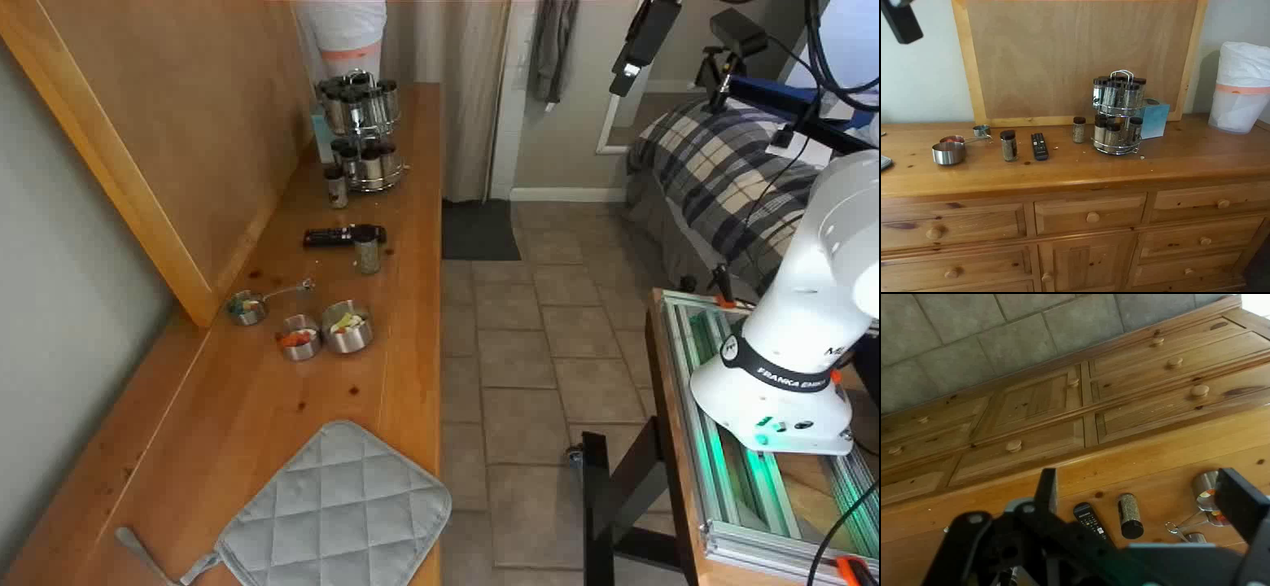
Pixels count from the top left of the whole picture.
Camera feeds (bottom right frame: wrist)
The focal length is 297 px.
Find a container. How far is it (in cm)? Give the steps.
Location: (1130, 516)
Edges: (1119, 517), (1140, 514)
Size in the image = sqrt((1140 - 1119)^2 + (517 - 514)^2) = 21 px
True size ≈ 4.1 cm
Depth = focal length * true size / size in the image = 297 * 4.1 / 21 = 58.0 cm
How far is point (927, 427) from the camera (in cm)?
114.5
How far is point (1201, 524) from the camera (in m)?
0.694
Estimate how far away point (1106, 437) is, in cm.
69.0
